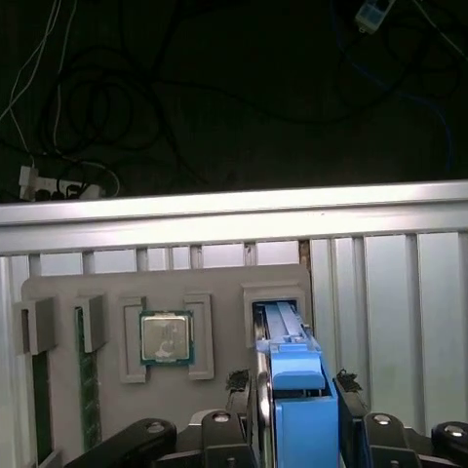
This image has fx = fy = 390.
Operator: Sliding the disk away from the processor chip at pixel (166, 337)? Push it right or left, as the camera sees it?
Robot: right
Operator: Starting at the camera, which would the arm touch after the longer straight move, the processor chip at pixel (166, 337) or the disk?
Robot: the processor chip
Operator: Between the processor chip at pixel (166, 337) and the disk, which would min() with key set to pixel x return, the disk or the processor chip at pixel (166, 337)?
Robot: the processor chip
